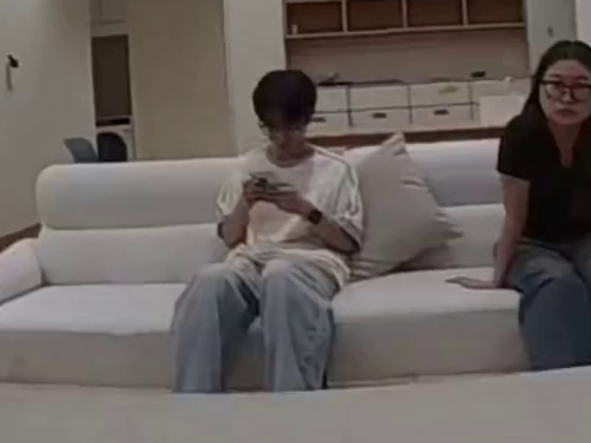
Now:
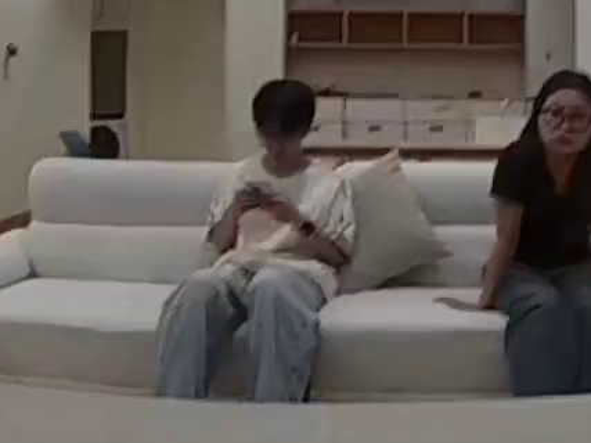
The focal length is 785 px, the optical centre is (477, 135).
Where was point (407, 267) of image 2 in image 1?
[418, 250]
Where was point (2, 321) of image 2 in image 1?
[17, 331]
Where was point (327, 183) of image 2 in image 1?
[333, 171]
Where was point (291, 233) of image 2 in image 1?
[299, 223]
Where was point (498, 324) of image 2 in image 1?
[512, 301]
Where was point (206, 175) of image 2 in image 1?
[212, 171]
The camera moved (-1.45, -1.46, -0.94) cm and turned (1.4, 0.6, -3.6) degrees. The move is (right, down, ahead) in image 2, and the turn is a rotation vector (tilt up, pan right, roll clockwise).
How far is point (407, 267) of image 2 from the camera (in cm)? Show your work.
In image 1: (418, 250)
Lens distortion: small
Without the rotation = (418, 250) rotated by (-1.4, -0.6, 3.6) degrees = (402, 266)
Parallax in x = 402 - 407 = -5 px, too small to triangulate
Depth by eye: about 254.3 cm
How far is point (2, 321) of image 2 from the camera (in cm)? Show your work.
In image 1: (17, 331)
Lens distortion: too large to triangulate
Depth by eye: about 204.7 cm
